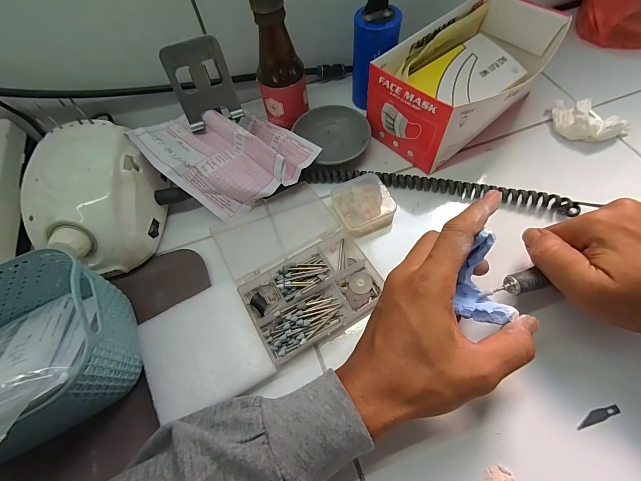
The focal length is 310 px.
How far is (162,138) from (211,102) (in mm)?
65

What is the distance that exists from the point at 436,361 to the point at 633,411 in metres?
0.17

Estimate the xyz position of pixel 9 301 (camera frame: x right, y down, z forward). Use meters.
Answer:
(-0.258, 0.051, 0.259)

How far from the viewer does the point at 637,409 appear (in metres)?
0.23

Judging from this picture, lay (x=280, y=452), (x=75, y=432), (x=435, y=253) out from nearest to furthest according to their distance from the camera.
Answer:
(x=280, y=452), (x=435, y=253), (x=75, y=432)

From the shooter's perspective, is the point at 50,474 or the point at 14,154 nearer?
the point at 50,474

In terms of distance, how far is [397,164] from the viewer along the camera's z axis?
1.195ft

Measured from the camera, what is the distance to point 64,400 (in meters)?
0.19

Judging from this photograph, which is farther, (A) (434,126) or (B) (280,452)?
(A) (434,126)

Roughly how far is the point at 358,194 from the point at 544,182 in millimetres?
218

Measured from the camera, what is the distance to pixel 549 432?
0.23m

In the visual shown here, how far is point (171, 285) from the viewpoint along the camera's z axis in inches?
12.07

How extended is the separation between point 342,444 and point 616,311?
0.676 feet

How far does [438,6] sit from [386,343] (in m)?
0.49

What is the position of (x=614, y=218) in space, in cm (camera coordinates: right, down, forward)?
(20.9, -1.6, 22.2)

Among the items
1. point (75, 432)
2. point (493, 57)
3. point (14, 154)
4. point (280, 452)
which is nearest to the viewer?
point (280, 452)

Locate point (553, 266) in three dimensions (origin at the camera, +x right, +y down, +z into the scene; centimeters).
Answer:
(17.1, 1.9, 22.9)

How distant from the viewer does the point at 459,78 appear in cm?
35.6

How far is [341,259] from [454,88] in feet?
0.77

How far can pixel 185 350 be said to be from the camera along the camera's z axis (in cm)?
26.1

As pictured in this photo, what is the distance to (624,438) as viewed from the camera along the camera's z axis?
22.7cm

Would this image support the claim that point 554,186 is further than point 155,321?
Yes

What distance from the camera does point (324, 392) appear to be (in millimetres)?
208
